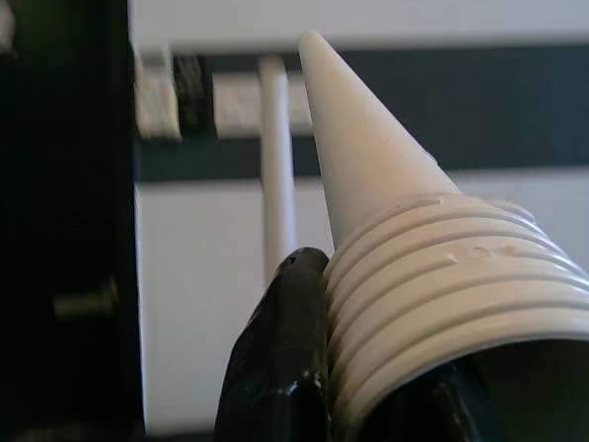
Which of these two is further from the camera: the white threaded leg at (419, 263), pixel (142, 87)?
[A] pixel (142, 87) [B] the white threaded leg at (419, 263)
A
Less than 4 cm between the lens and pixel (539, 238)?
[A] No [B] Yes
A
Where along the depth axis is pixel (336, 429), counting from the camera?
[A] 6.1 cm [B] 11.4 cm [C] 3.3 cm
A
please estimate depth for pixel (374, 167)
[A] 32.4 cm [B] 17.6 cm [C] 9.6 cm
C
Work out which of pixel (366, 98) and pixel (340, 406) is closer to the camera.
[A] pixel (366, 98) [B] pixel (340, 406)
B
